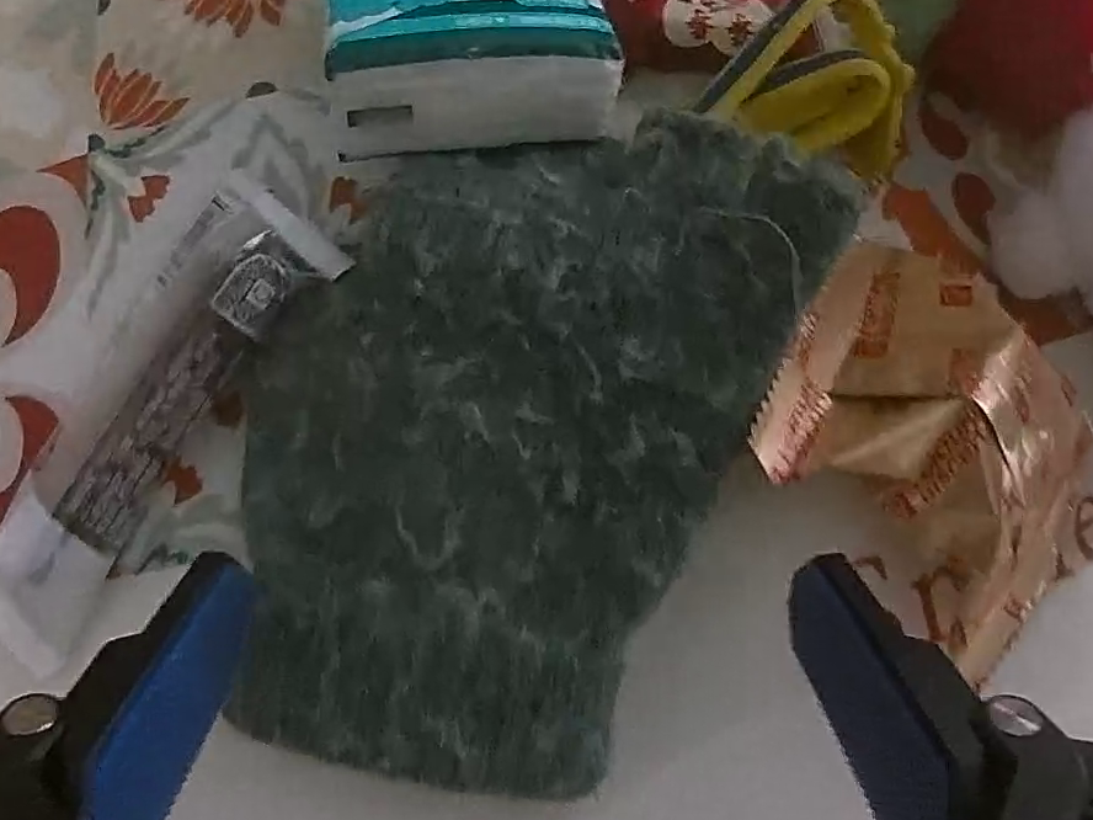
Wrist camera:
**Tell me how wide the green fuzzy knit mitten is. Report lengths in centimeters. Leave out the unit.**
8.3

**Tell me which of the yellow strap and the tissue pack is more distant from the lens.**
yellow strap

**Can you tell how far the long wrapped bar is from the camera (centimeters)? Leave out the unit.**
13.4

